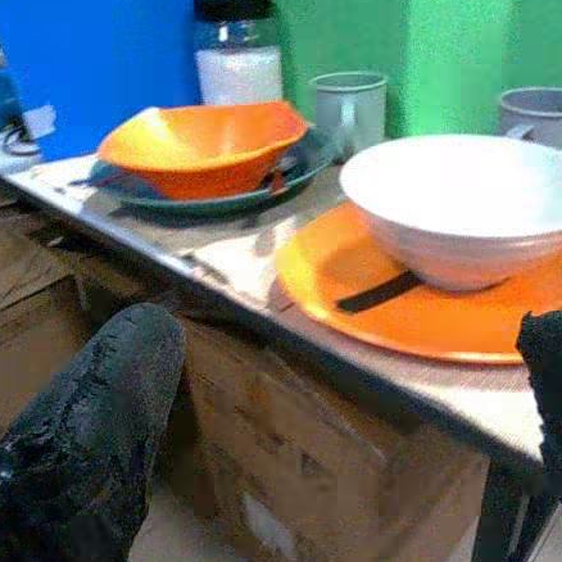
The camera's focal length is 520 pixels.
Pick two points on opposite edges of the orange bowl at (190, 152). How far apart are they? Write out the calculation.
True size ≈ 15.9 cm
Edges: (100, 157), (286, 148)
Size in pixels = √((286 - 100)² + (157 - 148)²) = 186 px
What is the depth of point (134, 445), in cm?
7.4
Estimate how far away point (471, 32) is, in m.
0.51
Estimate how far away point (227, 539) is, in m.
0.90
